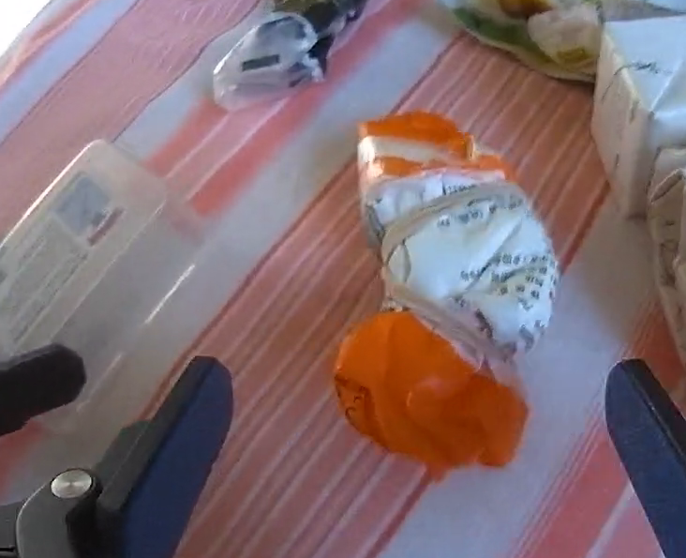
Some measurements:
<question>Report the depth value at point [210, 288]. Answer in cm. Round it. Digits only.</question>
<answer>19</answer>
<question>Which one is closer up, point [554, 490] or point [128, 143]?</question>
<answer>point [554, 490]</answer>
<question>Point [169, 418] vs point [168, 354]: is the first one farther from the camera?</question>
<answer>No.</answer>
